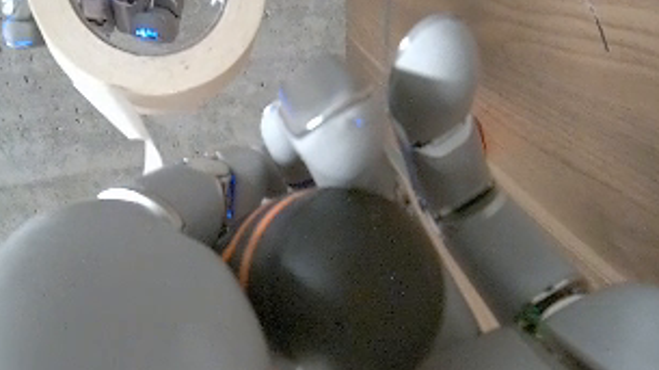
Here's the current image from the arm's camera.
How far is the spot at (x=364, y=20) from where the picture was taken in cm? Roughly 76 centimetres from the viewpoint.
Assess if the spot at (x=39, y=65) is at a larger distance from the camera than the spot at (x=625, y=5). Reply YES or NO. YES
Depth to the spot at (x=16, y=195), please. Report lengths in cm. Maybe 86 centimetres.
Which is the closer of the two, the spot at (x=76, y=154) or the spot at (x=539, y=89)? The spot at (x=539, y=89) is closest.
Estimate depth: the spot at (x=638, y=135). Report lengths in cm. Its depth is about 28 centimetres.
